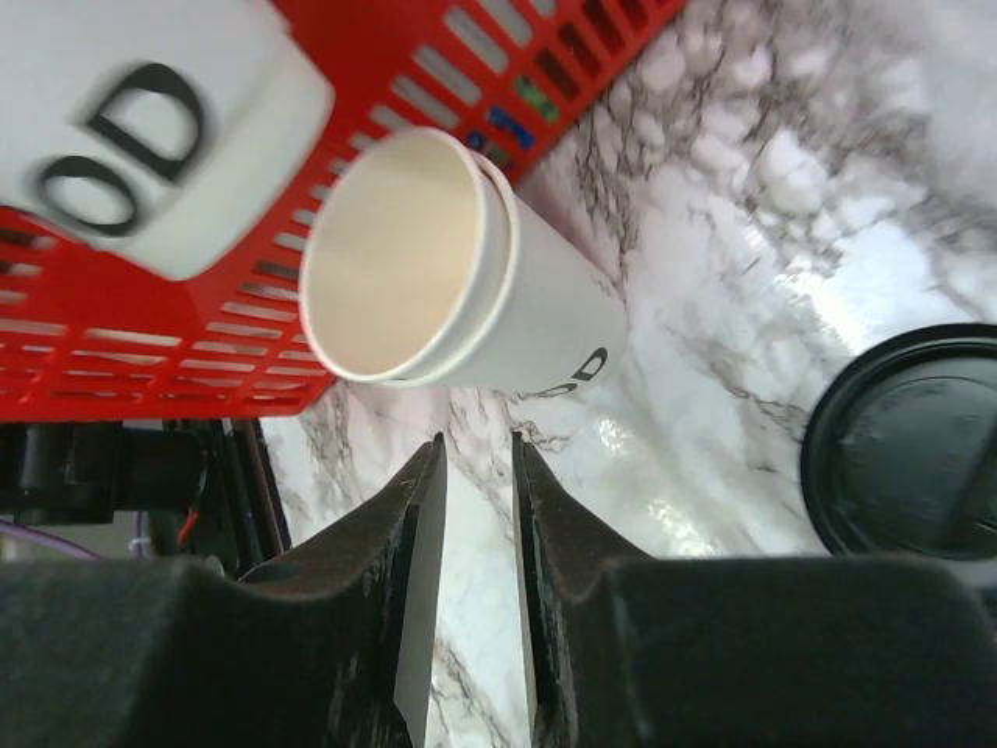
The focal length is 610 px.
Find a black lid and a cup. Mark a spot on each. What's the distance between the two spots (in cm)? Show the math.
Black lid: at (898, 460), depth ≈ 20.6 cm
Cup: at (438, 281), depth ≈ 23.0 cm
Difference across the image ≈ 17.1 cm
Depth difference = 23.0 - 20.6 = 2.4 cm
Distance = √(difference across the image² + depth difference²) = √(17.1² + 2.4²) = 17.3 cm
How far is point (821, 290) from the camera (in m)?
0.241
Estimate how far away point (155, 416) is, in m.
0.342
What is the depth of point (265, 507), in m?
0.439
